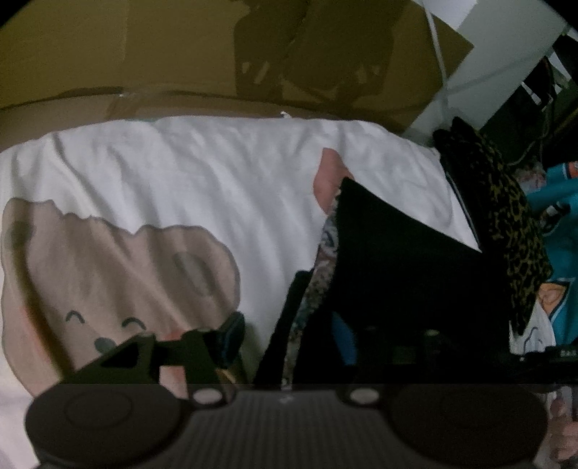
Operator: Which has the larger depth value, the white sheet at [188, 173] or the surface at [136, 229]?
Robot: the white sheet at [188, 173]
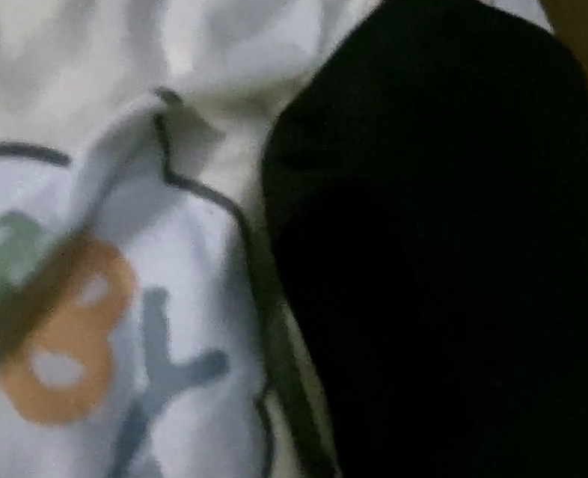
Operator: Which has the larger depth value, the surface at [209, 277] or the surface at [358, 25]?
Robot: the surface at [358, 25]
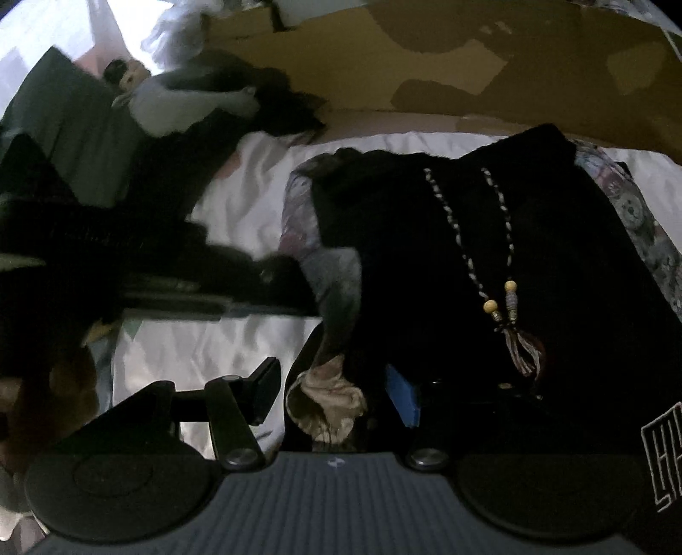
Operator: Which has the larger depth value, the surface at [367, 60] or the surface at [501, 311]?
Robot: the surface at [367, 60]
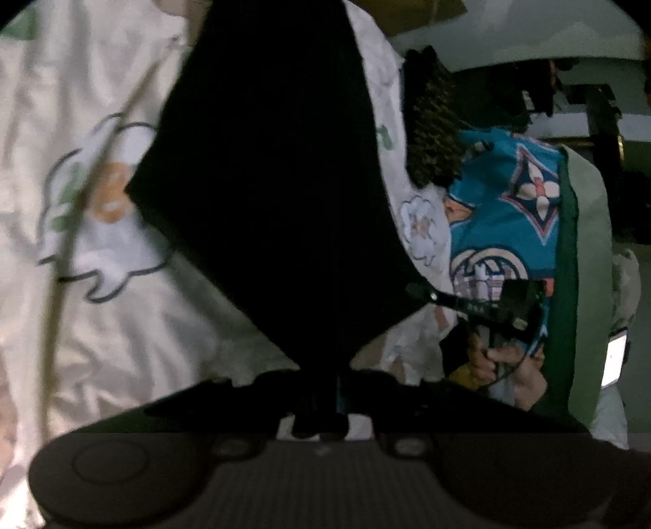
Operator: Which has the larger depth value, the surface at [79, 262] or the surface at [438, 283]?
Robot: the surface at [438, 283]
